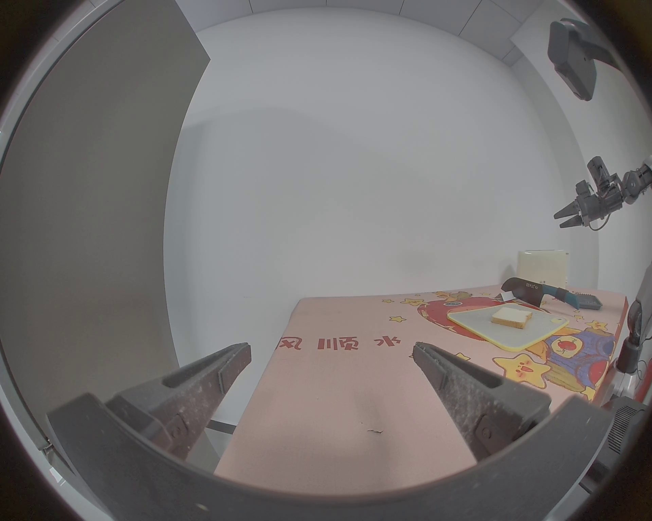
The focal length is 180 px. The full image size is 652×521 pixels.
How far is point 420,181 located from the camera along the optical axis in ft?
2.022

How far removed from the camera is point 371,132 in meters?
0.603

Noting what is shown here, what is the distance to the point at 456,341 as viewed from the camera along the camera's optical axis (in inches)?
9.61

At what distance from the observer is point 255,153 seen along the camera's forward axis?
23.07 inches

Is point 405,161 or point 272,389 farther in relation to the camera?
point 405,161

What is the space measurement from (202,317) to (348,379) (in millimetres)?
662

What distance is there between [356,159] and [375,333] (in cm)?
59.2

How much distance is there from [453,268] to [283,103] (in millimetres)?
984

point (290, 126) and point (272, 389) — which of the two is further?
point (290, 126)

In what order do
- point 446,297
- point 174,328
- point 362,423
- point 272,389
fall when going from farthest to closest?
point 174,328 → point 446,297 → point 272,389 → point 362,423

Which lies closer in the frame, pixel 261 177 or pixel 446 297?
pixel 446 297

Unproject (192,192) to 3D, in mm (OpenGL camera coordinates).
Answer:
(-541, 274, -574)

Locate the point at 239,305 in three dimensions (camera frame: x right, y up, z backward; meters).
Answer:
(-0.322, -0.160, -0.593)

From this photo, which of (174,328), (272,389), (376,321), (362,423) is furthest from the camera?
(174,328)

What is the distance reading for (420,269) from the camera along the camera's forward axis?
0.622 metres

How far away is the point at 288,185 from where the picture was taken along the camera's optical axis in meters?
0.596

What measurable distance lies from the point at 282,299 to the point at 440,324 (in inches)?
19.00

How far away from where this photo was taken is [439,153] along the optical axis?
61.5 centimetres

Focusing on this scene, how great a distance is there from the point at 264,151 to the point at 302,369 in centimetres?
70.5

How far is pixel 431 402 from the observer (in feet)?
0.432

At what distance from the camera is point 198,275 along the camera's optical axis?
22.99 inches

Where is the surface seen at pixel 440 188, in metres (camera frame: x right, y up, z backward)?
(0.453, 0.295, -0.620)

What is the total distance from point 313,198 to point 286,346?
492mm
